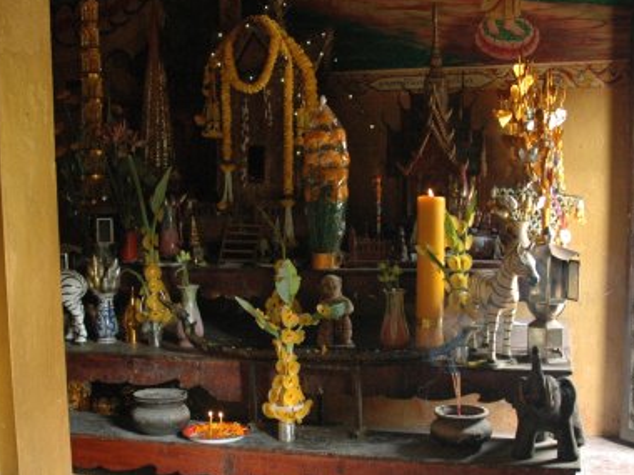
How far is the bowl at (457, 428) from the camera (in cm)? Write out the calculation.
Edges: (429, 425), (492, 426)
Real size ≈ 27.2 cm
Apparent size = √((492 − 429)² + (426 − 425)²) = 63 px
Focal length ≈ 900 px
Depth = focal length × real size ÷ apparent size = 900 × 27.2 ÷ 63 = 388.6 cm
